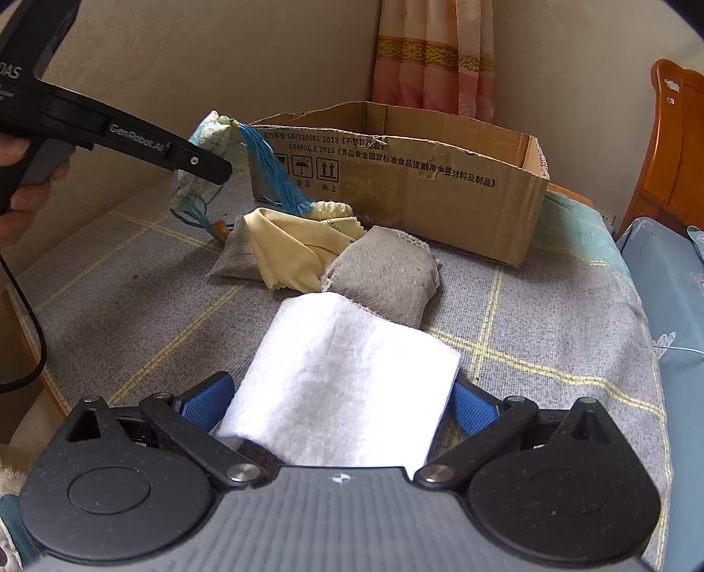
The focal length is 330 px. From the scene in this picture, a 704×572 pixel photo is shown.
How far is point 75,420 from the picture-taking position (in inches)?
2.55

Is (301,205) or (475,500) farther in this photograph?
(301,205)

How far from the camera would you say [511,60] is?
0.808m

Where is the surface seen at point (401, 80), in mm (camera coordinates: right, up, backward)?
(160, 593, -720)

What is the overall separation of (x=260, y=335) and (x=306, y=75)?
61.2 centimetres

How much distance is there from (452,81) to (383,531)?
0.933m

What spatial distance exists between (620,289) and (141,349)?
364 millimetres

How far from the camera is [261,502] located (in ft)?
0.158

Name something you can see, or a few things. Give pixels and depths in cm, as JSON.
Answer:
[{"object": "grey checked cover", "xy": [550, 317], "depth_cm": 19.2}, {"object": "folded pale yellow cloth", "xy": [295, 251], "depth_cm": 18.5}, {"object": "folded white fleece towel", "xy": [348, 374], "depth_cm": 12.7}]

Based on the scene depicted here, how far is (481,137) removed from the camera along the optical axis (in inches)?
14.67

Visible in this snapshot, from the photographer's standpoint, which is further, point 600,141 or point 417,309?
point 600,141

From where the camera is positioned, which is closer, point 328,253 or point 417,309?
point 417,309

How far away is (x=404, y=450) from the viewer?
10.8cm

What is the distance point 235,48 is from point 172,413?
0.537 metres

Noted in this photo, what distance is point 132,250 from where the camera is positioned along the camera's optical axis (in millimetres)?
243

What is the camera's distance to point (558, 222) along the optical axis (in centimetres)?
29.7

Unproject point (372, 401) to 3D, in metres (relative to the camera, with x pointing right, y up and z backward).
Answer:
(0.012, -0.038, -0.122)

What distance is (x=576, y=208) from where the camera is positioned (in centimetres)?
34.4
